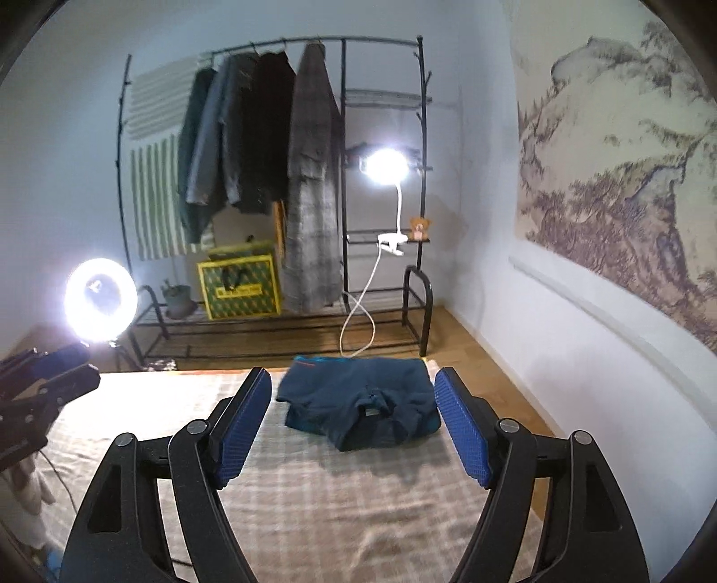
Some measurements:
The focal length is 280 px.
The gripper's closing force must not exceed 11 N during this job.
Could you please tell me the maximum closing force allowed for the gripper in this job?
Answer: The maximum closing force allowed is 11 N.
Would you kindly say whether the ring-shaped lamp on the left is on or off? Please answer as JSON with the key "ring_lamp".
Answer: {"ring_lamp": "on"}
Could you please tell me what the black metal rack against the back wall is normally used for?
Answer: It is normally used for hanging clothes and storing things on its shelves.
What depth would a depth sensor at the camera report for the folded blue garment at (358,403)?
Answer: 19.8 inches
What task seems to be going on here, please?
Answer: Folding clothes
